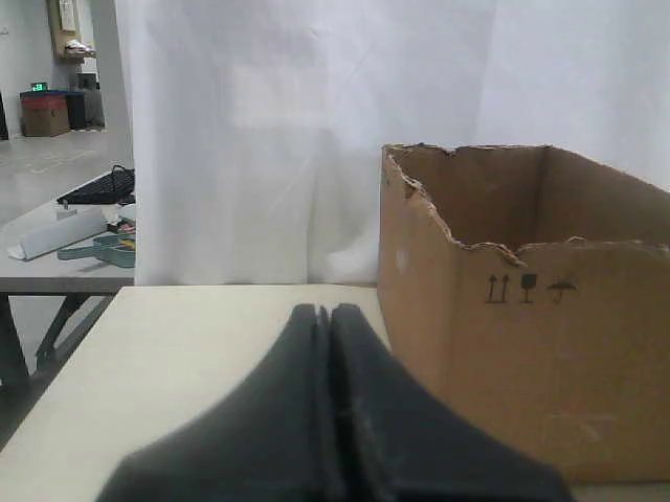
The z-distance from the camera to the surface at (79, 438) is 433 millimeters.
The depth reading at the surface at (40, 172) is 3931 millimeters.
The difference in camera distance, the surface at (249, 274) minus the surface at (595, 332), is 362 millimeters.
